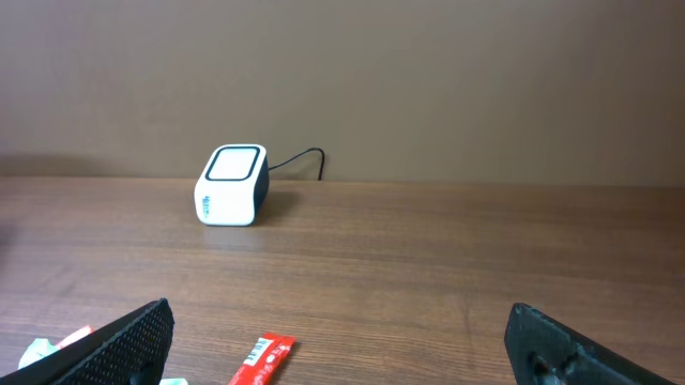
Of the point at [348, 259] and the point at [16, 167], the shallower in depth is the point at [348, 259].
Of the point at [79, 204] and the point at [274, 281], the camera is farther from the point at [79, 204].
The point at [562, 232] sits forty-six centimetres from the camera.
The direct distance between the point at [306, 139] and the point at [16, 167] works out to sixty-six centimetres.
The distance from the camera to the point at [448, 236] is forty-six centimetres.
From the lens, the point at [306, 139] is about sixty-two centimetres away.
